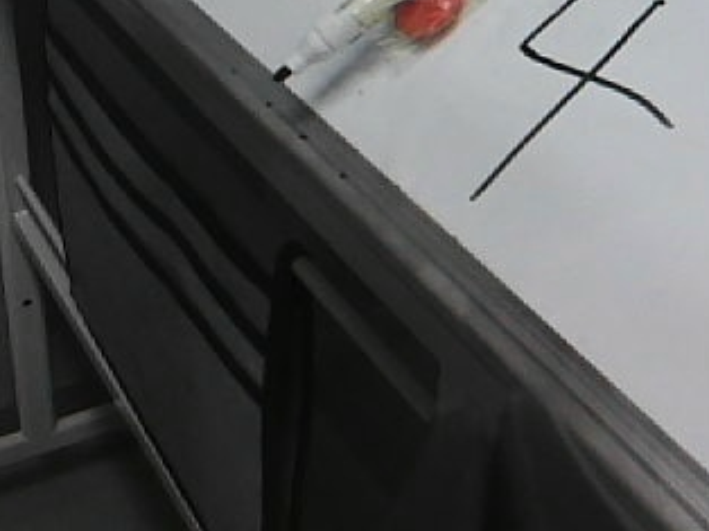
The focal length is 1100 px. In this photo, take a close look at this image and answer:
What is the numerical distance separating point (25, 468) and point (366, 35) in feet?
3.575

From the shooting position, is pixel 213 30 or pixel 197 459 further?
pixel 197 459

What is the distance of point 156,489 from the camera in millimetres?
1333

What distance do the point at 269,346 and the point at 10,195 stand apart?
68.8cm

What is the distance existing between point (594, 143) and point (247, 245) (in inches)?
10.38

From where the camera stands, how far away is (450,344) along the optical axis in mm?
352

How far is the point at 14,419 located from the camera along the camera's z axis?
1.376 meters

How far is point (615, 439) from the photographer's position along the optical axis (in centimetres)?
29.9

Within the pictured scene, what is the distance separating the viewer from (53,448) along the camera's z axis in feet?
4.567

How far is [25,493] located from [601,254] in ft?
3.823

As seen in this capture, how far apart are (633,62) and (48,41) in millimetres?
559

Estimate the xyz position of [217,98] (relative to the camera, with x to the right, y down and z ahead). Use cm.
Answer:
(-5.9, -7.3, 48.8)

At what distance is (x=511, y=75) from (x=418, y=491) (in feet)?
1.006

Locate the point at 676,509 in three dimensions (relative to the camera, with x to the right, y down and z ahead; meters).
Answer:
(0.082, 0.062, 0.280)

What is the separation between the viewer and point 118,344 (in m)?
0.890

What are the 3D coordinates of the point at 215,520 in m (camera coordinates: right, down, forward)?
(-0.090, 0.168, 0.770)

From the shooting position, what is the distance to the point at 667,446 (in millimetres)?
291

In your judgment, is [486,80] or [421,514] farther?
[486,80]

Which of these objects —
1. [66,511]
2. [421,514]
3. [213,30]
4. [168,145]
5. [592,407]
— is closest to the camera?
[421,514]

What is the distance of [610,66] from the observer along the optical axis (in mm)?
358

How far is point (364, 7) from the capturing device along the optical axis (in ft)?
1.334

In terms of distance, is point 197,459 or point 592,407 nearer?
point 592,407

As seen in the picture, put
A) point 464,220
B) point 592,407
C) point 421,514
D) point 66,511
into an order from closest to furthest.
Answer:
point 421,514 < point 592,407 < point 464,220 < point 66,511
